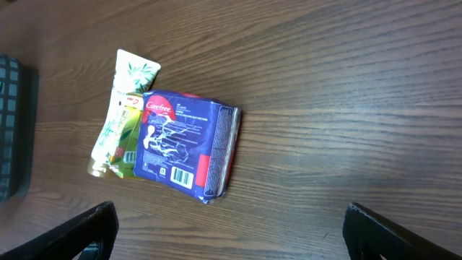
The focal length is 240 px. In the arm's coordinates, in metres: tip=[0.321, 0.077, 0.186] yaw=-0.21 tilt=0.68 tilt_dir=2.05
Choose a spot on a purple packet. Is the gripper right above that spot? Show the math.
Purple packet: at (190, 123)
Spot straight below the gripper: (307, 171)
Offset right in the image ≈ -0.125 m
Offset up in the image ≈ 0.056 m
Image right, in the arm's axes = (cos(yaw), sin(yaw)) = (cos(-0.21), sin(-0.21)) = (0.978, -0.208)
Image up, in the arm's axes = (-sin(yaw), cos(yaw)) = (0.208, 0.978)
Move = offset right × image right + offset up × image up = -0.125 × (0.978, -0.208) + 0.056 × (0.208, 0.978) = (-0.111, 0.081) m
New position = tip + move = (0.321, 0.077) + (-0.111, 0.081) = (0.210, 0.158) m
Distance to move = √((-0.111)² + 0.081²) = 0.137 m
Lined up (within 0.02 m)? 0.137 ≥ 0.02, so no
